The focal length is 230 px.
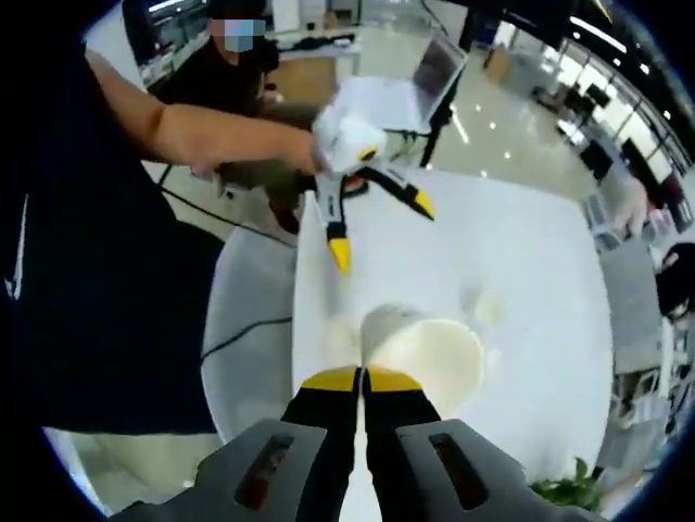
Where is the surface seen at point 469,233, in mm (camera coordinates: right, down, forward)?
(302, -85, 575)

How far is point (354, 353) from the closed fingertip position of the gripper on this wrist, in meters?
0.259

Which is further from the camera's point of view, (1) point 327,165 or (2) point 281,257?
(2) point 281,257

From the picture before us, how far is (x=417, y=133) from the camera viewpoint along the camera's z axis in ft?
1.669

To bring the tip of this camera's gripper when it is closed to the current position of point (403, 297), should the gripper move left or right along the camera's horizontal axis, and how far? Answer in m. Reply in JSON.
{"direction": "right", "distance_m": 0.087}

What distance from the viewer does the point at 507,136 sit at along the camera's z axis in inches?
90.02

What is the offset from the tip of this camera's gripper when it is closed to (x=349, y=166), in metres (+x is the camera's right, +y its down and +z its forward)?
(-0.023, -0.168, 0.122)

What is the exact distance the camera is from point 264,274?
437mm

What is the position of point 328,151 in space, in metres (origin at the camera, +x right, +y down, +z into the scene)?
(-0.034, -0.124, 0.232)

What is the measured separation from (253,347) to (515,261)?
0.691 meters

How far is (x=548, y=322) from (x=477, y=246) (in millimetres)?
334

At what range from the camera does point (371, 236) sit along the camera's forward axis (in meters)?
0.553

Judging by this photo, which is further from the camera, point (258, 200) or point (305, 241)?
point (258, 200)

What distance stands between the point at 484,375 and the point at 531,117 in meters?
4.685

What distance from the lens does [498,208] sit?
2.036 ft

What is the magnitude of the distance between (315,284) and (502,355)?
19.17 inches

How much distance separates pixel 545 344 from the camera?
46.8 centimetres

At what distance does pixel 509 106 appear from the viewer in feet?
8.838

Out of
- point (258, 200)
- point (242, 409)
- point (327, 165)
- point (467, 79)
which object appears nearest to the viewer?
point (327, 165)

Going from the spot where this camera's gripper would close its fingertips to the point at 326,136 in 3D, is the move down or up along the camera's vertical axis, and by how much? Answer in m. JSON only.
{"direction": "up", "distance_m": 0.189}

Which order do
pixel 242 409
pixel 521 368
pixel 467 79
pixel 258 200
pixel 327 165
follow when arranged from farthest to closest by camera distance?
1. pixel 467 79
2. pixel 258 200
3. pixel 521 368
4. pixel 242 409
5. pixel 327 165

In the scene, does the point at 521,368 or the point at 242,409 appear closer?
the point at 242,409

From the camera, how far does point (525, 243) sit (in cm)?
58.0

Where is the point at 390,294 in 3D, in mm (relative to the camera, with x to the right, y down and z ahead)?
(69, 66, 503)

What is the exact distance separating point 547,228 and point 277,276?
0.877 meters

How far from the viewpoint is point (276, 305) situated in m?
0.462

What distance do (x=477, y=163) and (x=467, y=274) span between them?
2.064 meters
